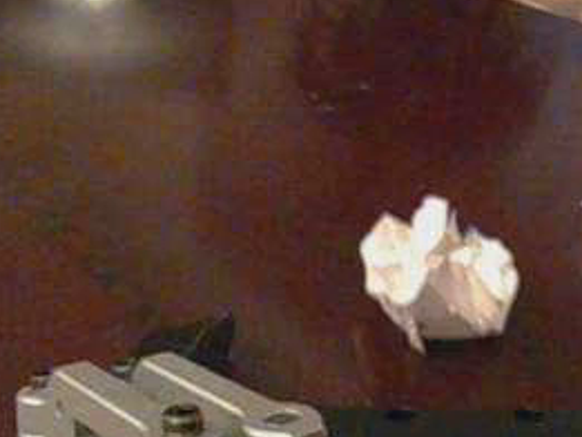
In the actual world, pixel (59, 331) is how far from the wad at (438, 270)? roughly 0.10 metres
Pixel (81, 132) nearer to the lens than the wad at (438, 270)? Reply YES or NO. NO
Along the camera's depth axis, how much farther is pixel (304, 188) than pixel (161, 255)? Pixel (304, 188) is 0.04 metres farther back.
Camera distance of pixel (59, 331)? Maybe 0.23 metres.
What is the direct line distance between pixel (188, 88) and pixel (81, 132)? About 0.06 metres, straight-line.
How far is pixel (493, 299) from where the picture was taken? That's 0.22 metres.
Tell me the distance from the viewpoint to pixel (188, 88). Estimated at 0.39 metres.
